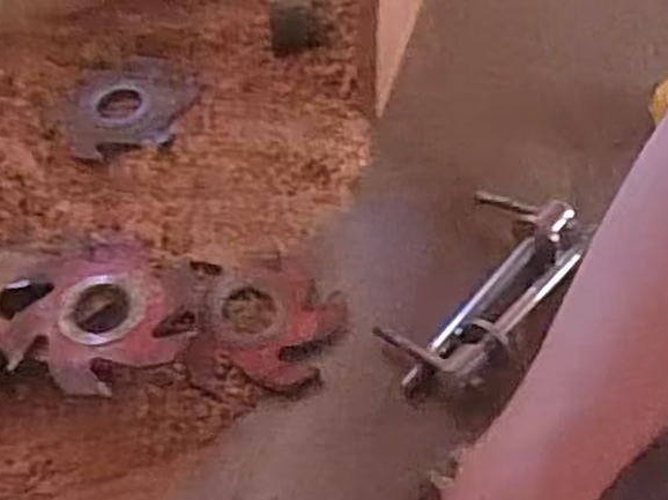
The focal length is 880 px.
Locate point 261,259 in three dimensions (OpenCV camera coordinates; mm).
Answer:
(-48, 6, 594)

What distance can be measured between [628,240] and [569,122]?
340mm

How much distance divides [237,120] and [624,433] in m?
0.42

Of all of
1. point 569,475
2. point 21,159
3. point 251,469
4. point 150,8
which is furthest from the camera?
point 150,8

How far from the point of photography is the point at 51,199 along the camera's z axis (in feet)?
2.07

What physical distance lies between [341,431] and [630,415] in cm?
21.3

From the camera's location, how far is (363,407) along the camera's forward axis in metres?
0.53

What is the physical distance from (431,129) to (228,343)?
237 millimetres

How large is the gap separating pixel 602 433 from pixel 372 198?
1.043 feet

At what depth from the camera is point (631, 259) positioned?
0.34 m

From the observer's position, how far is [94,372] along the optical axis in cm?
50.4

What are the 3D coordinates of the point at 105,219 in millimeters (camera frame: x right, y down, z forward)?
(-156, -20, 608)

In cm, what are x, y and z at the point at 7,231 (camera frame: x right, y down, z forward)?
(-22.5, -1.2, 61.6)

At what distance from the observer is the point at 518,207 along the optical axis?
611mm

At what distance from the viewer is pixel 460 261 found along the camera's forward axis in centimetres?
59.4

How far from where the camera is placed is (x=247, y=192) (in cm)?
63.7

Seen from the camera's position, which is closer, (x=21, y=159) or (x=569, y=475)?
(x=569, y=475)

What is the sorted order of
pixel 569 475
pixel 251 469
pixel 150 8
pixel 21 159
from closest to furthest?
pixel 569 475 < pixel 251 469 < pixel 21 159 < pixel 150 8

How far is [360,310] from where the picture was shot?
569 millimetres

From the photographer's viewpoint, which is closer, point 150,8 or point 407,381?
point 407,381

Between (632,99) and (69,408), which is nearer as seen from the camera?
(69,408)

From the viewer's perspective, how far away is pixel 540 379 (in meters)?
0.36

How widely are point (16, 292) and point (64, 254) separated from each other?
4.0 centimetres
